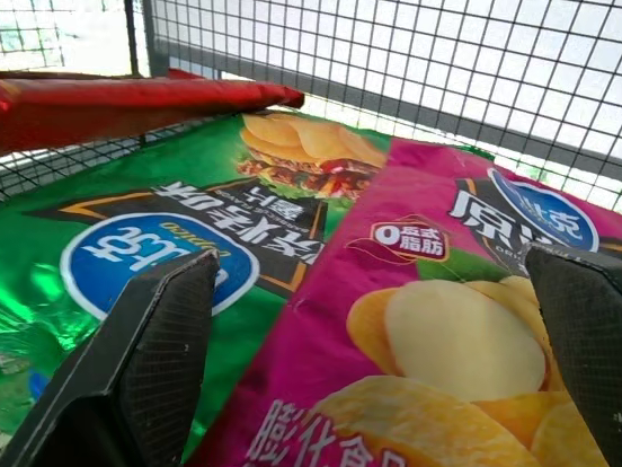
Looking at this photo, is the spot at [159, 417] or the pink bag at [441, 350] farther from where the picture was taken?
pink bag at [441, 350]

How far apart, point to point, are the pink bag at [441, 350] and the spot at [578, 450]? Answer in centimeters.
3

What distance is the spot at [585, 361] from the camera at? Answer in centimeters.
8

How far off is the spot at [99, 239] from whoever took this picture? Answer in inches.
5

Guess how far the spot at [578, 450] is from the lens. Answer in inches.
4

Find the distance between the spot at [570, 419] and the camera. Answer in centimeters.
9

